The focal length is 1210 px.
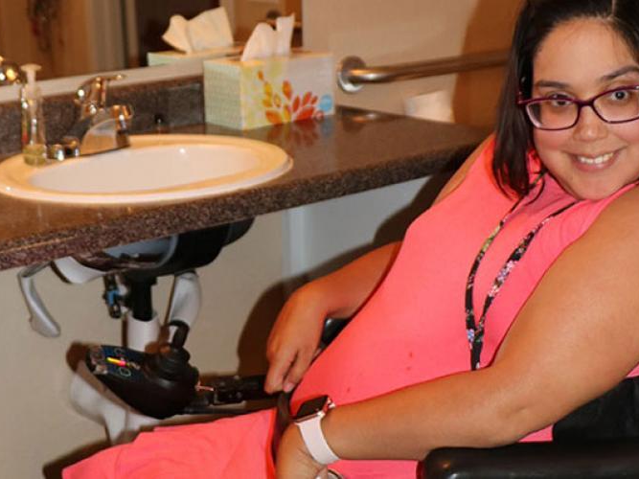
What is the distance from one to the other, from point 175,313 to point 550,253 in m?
1.12

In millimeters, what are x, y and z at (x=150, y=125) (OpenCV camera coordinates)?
(-340, -231, 2444)

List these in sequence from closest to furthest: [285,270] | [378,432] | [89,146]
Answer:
[378,432] → [89,146] → [285,270]

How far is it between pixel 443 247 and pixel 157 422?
980 millimetres

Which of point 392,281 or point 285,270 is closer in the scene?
point 392,281

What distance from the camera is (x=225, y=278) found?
273 cm

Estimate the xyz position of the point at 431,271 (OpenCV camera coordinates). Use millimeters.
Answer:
(149, 43, 1605)

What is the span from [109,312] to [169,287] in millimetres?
161

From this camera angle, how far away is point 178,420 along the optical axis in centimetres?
263

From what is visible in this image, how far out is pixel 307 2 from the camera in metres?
2.63

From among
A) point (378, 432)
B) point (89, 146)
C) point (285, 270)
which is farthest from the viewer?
point (285, 270)

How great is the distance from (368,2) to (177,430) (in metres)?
1.31

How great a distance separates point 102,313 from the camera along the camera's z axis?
2551 mm

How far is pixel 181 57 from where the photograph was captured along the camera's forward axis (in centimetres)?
249

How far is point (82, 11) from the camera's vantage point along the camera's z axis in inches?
91.6

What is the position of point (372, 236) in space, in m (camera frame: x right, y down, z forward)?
(0.11, -0.01, 2.64)

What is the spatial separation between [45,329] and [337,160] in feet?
2.23

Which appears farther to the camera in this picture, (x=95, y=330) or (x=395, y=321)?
(x=95, y=330)

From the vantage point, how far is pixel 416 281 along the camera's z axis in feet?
5.32

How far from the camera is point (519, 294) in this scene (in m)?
1.49

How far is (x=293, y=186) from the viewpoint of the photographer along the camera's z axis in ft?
6.64

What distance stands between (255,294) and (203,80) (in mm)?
554

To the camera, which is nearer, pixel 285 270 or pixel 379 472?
pixel 379 472
